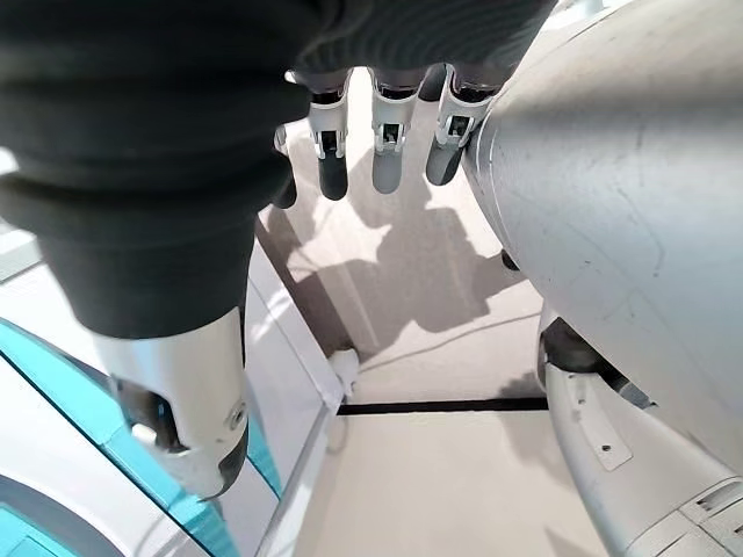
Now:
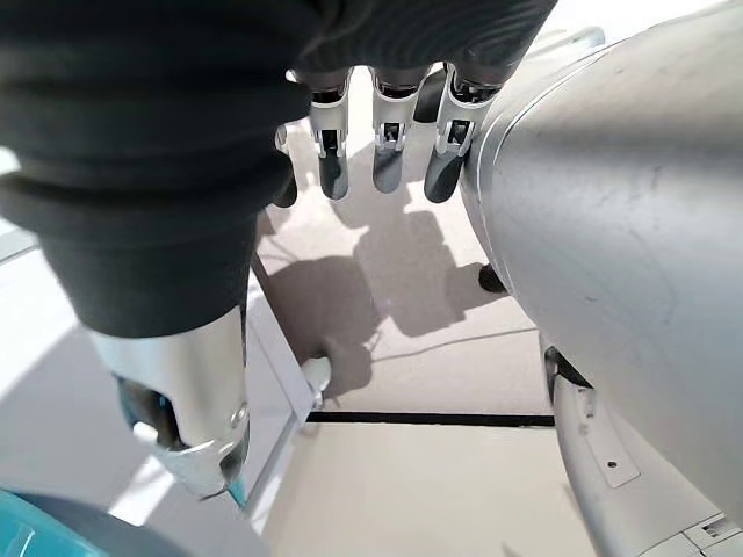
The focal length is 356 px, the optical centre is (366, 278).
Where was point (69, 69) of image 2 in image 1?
on the gripper
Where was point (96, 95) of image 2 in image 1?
on the gripper
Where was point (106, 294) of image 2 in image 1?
on the gripper
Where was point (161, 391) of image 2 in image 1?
on the gripper
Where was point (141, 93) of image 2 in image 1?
on the gripper
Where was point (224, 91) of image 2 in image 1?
on the gripper
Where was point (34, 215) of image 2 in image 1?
on the gripper
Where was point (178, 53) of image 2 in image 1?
on the gripper
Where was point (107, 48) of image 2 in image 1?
on the gripper
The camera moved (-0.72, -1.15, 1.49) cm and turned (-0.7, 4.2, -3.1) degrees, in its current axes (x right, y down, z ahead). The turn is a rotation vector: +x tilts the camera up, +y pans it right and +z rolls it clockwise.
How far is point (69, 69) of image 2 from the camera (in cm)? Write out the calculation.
Same point in image 1: it moves with the camera, so can't triangulate
Estimated depth ≈ 3.9 cm
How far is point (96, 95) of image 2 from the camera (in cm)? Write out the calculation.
Same point in image 1: it moves with the camera, so can't triangulate
Estimated depth ≈ 4.1 cm
